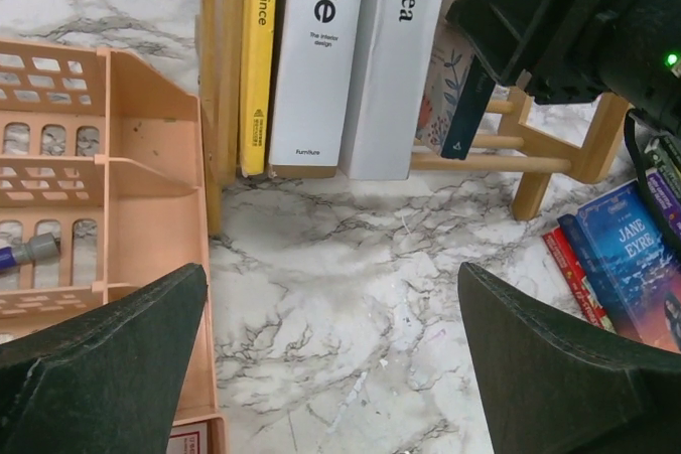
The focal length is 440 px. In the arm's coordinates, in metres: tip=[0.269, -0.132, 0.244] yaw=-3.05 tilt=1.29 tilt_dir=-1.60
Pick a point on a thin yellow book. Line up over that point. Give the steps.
Thin yellow book: pixel (260, 21)
Spot straight below the gripper: (231, 344)
Offset right in the picture ≈ -0.027 m, after correcting for the viewing angle (in raw pixels, the point is right of the landing spot)
Offset up in the picture ≈ 0.140 m
Picture right, in the arm's axes = (cos(yaw), sin(yaw)) = (cos(-3.05), sin(-3.05)) = (-0.996, -0.091)
Picture up, in the arm's axes = (-sin(yaw), cos(yaw)) = (0.091, -0.996)
Move = offset right · picture right + offset up · picture up = -0.027 · (-0.996, -0.091) + 0.140 · (0.091, -0.996) = (0.040, -0.137) m
Target = tip + move = (0.269, -0.132) + (0.040, -0.137) = (0.309, -0.269) m
Length of the move = √(0.040² + (-0.137)²) = 0.143 m
Already lined up (within 0.02 m)? 0.143 ≥ 0.02, so no
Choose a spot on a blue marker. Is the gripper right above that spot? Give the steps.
Blue marker: pixel (40, 248)
Spot straight below the gripper: (231, 344)
Offset right in the picture ≈ -0.140 m
Offset up in the picture ≈ 0.058 m
Picture right, in the arm's axes = (cos(yaw), sin(yaw)) = (cos(-3.05), sin(-3.05)) = (-0.996, -0.091)
Picture up, in the arm's axes = (-sin(yaw), cos(yaw)) = (0.091, -0.996)
Move = offset right · picture right + offset up · picture up = -0.140 · (-0.996, -0.091) + 0.058 · (0.091, -0.996) = (0.145, -0.045) m
Target = tip + move = (0.269, -0.132) + (0.145, -0.045) = (0.414, -0.177) m
Length of the move = √(0.145² + (-0.045)²) = 0.152 m
Lined up (within 0.02 m)? 0.152 ≥ 0.02, so no
